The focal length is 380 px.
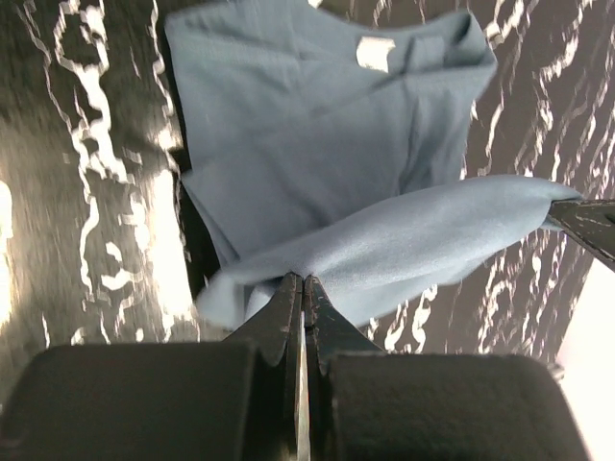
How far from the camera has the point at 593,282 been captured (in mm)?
651

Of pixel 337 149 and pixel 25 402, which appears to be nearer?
pixel 25 402

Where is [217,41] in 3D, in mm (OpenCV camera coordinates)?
(-55, -116, 223)

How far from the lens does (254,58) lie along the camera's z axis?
9.23 inches

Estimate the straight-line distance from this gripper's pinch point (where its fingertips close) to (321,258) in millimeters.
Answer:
12

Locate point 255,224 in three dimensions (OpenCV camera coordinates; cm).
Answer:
(-3.8, -0.7, 26.8)

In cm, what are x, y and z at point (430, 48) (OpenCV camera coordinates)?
(9.7, -14.8, 29.5)

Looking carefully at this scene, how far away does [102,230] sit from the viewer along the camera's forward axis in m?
0.233

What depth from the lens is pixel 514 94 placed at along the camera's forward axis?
37.9 centimetres

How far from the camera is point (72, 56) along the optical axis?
19.6 cm

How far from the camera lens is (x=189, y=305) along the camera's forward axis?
0.923ft

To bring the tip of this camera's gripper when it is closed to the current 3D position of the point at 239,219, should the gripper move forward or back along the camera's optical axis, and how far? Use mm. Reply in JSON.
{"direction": "forward", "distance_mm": 114}

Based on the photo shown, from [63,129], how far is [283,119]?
132 millimetres

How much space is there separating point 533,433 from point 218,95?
0.243m

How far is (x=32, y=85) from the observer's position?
192 mm

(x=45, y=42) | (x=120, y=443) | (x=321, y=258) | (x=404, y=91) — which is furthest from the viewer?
(x=404, y=91)

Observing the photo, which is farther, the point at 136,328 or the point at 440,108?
the point at 440,108

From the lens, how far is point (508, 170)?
41.9cm

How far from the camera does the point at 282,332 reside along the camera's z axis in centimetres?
8.6

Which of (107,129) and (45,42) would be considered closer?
(45,42)

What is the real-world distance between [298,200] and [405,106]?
116 mm

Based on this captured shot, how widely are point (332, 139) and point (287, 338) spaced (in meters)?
0.218

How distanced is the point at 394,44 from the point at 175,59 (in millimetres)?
162

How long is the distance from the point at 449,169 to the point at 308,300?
28.3 cm

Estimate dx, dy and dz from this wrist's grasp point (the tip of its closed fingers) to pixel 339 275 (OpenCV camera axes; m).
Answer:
(0.015, -0.002, 0.011)

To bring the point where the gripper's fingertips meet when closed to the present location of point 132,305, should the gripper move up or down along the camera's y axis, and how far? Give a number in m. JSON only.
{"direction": "down", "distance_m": 0.031}

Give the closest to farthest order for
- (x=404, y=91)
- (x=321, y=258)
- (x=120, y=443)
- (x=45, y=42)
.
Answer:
(x=120, y=443) < (x=321, y=258) < (x=45, y=42) < (x=404, y=91)
